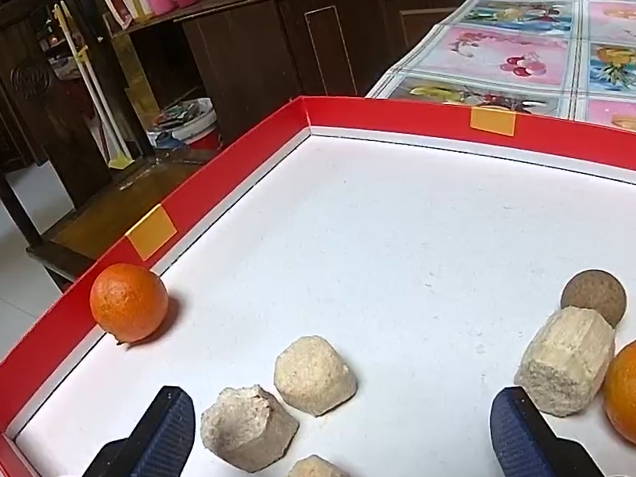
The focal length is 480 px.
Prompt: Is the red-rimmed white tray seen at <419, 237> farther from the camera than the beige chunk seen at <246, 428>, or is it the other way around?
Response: The red-rimmed white tray

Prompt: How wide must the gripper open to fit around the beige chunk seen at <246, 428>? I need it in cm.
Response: 2.6 cm

